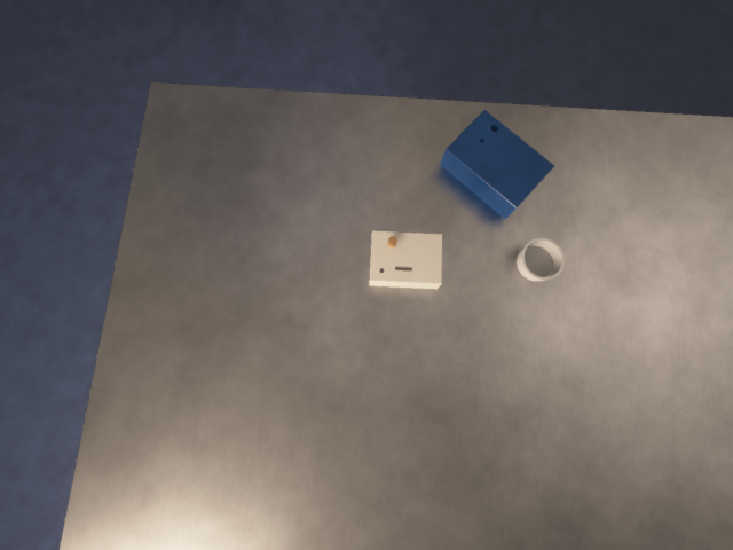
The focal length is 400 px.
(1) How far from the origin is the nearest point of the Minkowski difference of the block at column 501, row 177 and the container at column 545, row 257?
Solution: Approximately 3.7 cm.
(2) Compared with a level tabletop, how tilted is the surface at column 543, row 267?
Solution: Approximately 1 degree.
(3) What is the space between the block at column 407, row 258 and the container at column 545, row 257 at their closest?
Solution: Approximately 8.7 cm.
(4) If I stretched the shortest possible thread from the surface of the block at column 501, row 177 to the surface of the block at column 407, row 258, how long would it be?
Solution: Approximately 7.3 cm.
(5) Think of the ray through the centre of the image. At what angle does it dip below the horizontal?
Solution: Approximately 79 degrees.
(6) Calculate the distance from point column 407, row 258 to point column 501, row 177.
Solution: Approximately 13.5 cm.
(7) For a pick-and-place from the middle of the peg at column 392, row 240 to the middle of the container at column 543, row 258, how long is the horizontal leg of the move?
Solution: Approximately 16.2 cm.
